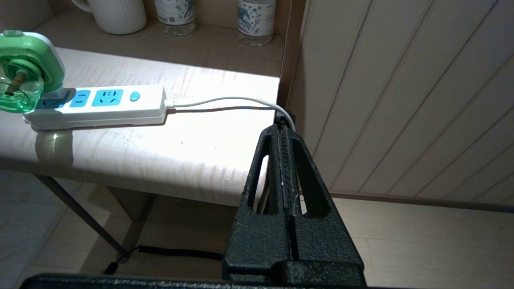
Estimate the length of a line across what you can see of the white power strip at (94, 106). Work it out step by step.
Physical size ~ 5.0 cm
Opposite edges: (93, 87), (95, 126)
Size in pixels = sqrt((95 - 93)**2 + (126 - 87)**2) = 39 px
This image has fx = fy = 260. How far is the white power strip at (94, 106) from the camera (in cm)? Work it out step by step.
Distance = focal length * physical size / size in pixels = 260 * 5.0 / 39 = 33.3 cm
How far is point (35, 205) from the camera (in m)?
1.003
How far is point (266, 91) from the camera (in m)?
0.401
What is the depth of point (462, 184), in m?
1.051
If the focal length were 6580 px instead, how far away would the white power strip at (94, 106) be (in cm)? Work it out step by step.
Distance = focal length * physical size / size in pixels = 6580 * 5.0 / 39 = 843.6 cm
